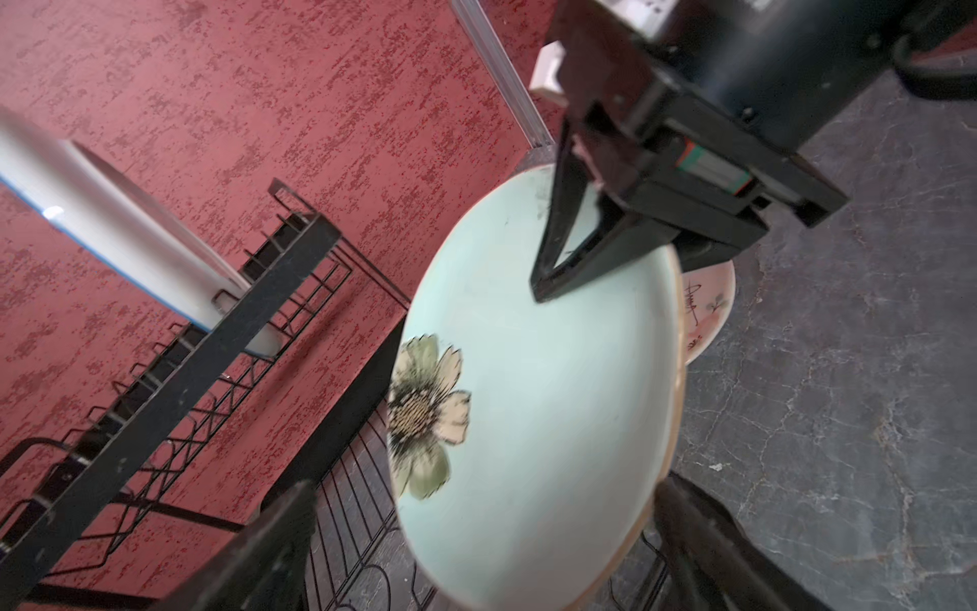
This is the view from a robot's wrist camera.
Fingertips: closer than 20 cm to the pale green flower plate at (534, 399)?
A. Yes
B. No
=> A.
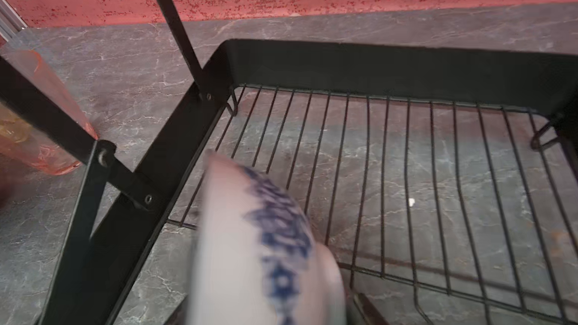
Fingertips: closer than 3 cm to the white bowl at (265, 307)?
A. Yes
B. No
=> B.
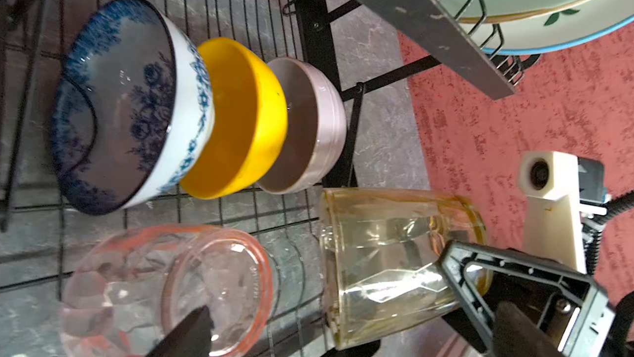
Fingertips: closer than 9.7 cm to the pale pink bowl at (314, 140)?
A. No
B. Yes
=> A.
